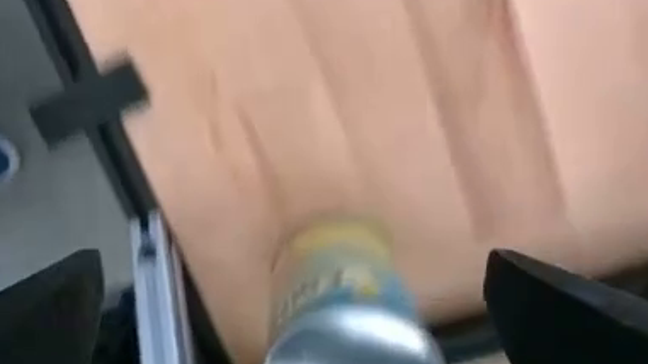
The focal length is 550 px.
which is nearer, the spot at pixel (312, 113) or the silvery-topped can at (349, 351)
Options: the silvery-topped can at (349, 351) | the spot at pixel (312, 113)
the silvery-topped can at (349, 351)
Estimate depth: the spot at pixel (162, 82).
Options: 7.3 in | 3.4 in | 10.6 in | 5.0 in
10.6 in
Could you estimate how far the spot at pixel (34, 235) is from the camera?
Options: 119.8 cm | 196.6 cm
119.8 cm
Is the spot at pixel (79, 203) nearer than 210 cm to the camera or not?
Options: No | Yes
Yes
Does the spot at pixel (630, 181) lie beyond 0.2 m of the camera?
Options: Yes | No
Yes
